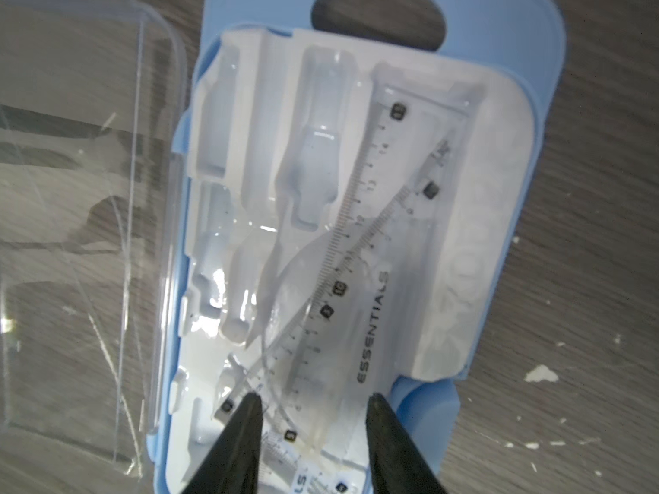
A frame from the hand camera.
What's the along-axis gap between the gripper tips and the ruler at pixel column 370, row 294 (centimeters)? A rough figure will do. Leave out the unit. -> 1
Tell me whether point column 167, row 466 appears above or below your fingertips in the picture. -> below
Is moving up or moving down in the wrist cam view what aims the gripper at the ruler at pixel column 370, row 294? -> up
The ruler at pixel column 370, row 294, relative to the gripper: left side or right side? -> right
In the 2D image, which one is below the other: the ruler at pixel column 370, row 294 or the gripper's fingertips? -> the gripper's fingertips
